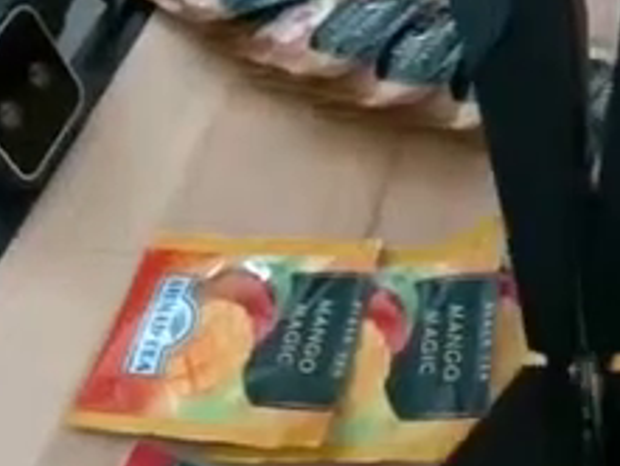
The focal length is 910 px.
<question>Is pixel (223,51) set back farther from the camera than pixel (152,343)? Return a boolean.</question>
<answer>true</answer>
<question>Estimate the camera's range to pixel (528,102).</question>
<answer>0.096m</answer>
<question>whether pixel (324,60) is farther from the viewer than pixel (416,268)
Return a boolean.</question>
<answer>true</answer>
